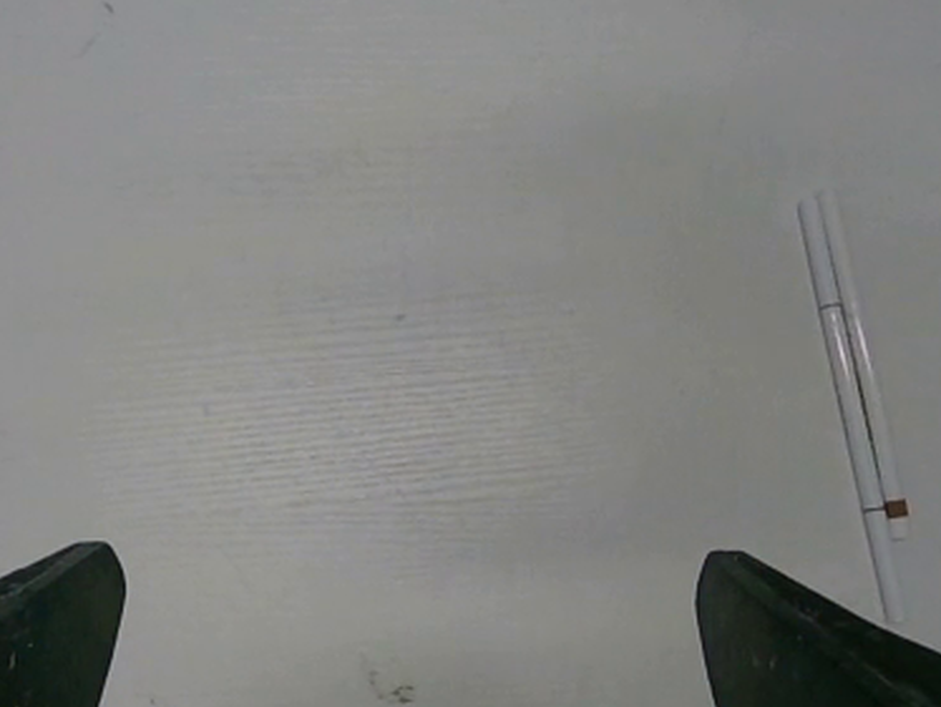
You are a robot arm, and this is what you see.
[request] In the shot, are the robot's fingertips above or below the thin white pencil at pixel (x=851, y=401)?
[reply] Below
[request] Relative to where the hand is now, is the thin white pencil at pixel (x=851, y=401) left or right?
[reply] right
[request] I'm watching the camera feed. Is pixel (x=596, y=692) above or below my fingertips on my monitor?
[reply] Below
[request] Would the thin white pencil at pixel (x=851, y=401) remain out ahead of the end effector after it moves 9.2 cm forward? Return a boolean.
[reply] True
